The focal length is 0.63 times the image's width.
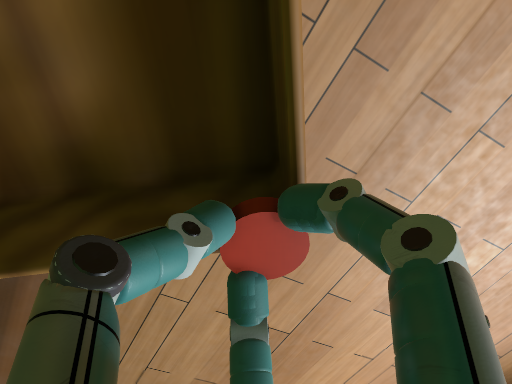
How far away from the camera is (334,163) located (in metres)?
1.11

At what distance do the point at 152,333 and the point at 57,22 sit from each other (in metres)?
1.61

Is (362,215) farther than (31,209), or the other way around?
(31,209)

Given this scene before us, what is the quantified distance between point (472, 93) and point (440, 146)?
181 millimetres

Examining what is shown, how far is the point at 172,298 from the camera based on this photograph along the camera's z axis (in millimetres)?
1413

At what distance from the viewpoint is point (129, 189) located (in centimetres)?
19.5

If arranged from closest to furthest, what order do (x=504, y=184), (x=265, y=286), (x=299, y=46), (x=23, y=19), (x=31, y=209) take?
1. (x=299, y=46)
2. (x=265, y=286)
3. (x=23, y=19)
4. (x=31, y=209)
5. (x=504, y=184)

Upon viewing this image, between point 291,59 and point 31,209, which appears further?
point 31,209

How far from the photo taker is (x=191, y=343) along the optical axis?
158.3 centimetres

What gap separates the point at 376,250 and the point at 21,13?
0.18 m

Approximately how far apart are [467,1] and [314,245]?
896 mm

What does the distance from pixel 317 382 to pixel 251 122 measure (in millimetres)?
2004

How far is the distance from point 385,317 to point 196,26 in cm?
168.2

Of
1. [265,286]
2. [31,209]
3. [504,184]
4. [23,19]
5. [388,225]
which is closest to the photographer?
[388,225]

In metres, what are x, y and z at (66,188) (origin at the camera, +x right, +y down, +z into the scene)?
(-0.113, -0.002, 0.197)

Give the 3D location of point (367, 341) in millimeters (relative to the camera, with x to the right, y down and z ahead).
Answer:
(558, 748, 1652)

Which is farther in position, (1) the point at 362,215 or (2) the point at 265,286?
(2) the point at 265,286

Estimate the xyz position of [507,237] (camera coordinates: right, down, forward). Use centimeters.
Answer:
(101.6, 18.4, 133.3)

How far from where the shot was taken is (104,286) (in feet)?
0.21

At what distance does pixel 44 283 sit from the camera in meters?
0.06

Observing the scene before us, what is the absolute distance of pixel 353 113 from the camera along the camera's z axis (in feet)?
3.36

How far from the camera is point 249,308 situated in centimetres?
11.9

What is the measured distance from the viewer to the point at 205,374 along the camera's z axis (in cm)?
172.7
